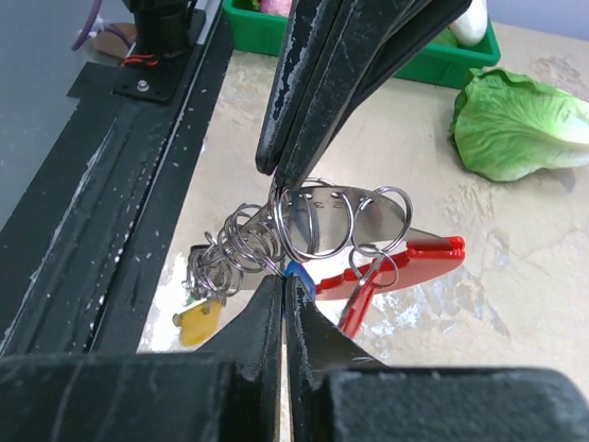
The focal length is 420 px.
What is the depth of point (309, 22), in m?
0.083
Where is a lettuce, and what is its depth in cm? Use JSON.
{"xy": [516, 124], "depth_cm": 46.5}
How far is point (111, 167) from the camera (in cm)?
44.2
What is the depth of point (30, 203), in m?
0.402
